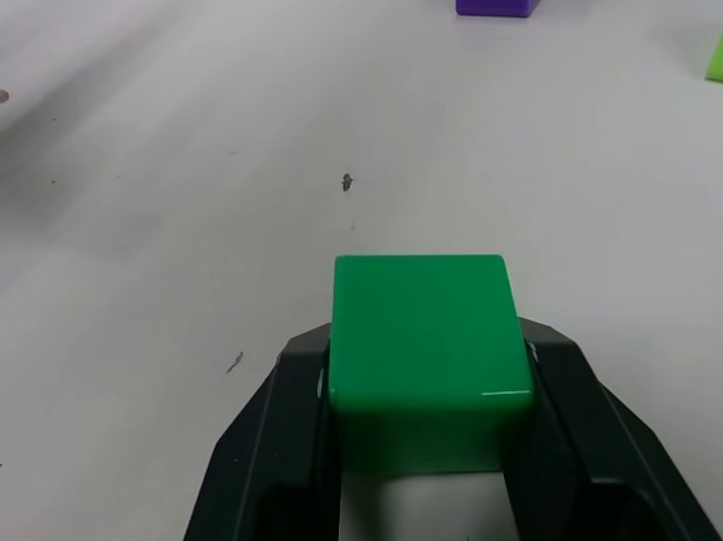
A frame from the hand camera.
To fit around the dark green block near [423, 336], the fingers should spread three centimetres.
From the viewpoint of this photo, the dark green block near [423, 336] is seven centimetres away.
